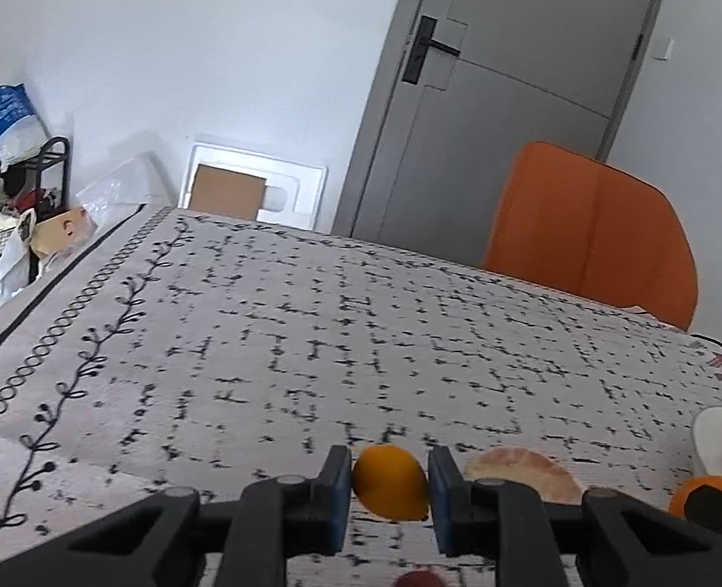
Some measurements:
Tell me if the spot at pixel (292, 5) is beyond 0.8m from the camera. Answer: yes
What's the range from the camera to the spot at pixel (257, 560) in m? Answer: 0.069m
Estimate the camera's range to the spot at pixel (643, 189). (in m) Answer: 0.858m
What depth would a depth sensor at the camera report for the spot at pixel (188, 70) in m? Answer: 1.517m
